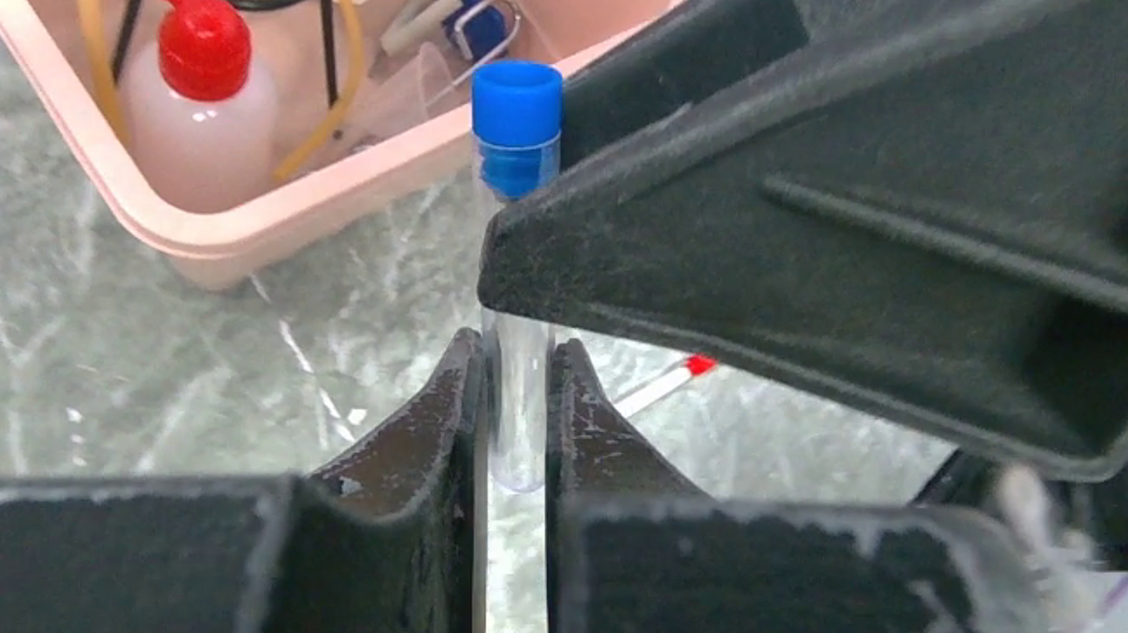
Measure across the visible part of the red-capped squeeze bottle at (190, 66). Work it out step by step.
Real size ~ 5.5 cm
Opposite edges: (124, 75), (255, 58)
Size in pixels = sqrt((255 - 124)**2 + (75 - 58)**2) = 132 px
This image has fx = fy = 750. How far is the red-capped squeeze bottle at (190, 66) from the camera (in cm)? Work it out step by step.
Distance from the camera = focal length * real size / size in pixels = 750 * 5.5 / 132 = 31.2 cm
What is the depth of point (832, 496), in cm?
49.9
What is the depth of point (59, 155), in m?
0.377
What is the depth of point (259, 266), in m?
0.395
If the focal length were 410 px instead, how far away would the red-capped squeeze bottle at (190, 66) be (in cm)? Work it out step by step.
Distance from the camera = focal length * real size / size in pixels = 410 * 5.5 / 132 = 17.1 cm
